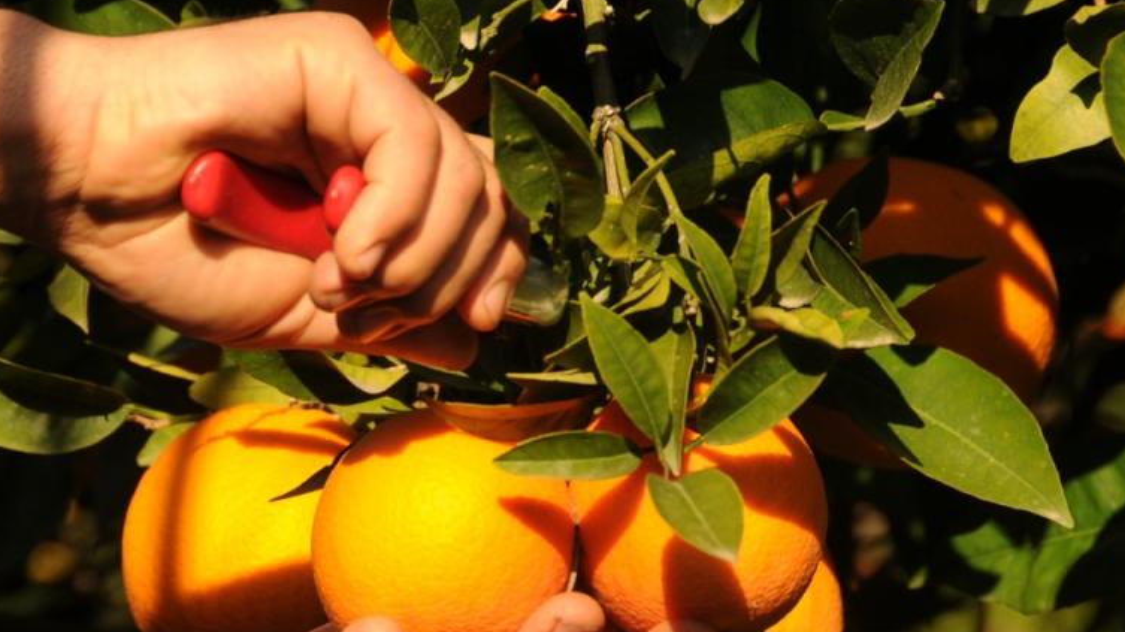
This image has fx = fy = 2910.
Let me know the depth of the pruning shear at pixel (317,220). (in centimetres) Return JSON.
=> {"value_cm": 76.9}
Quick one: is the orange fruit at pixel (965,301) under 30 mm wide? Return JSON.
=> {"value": false}
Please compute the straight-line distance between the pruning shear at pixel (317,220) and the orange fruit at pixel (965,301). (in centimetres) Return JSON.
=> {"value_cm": 18.2}
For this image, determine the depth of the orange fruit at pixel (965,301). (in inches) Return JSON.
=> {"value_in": 31.6}
